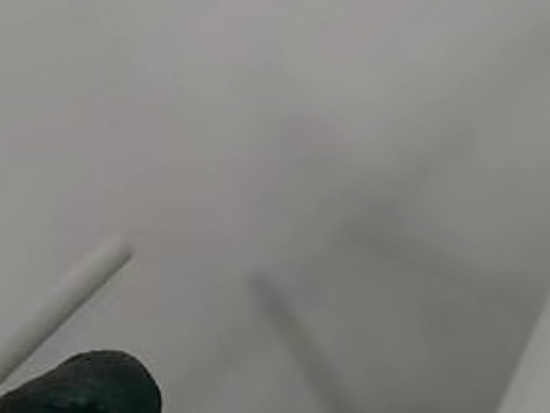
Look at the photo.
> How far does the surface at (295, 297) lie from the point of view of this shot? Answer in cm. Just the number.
79.3
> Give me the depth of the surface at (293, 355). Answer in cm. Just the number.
82.1
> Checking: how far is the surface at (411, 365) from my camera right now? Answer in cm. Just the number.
77.3
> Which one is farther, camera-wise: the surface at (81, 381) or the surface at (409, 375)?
surface at (409, 375)
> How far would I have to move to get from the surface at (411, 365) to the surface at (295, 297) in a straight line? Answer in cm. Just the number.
13.1
